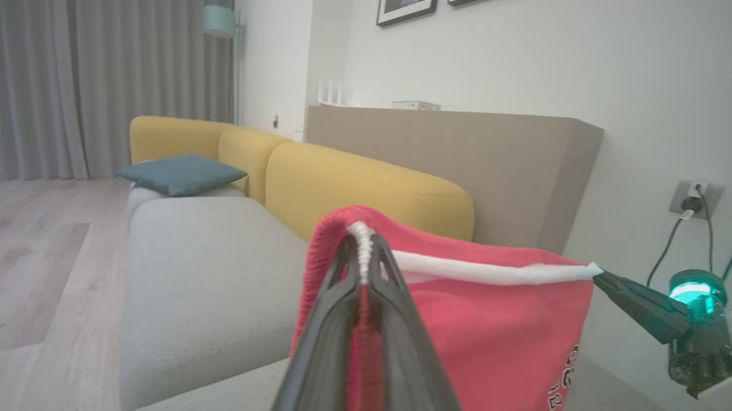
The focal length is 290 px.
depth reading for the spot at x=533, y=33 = 1.04 m.
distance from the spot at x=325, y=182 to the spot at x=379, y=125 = 0.41 m.
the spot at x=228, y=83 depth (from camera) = 3.31 m.
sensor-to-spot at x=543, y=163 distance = 0.78 m.
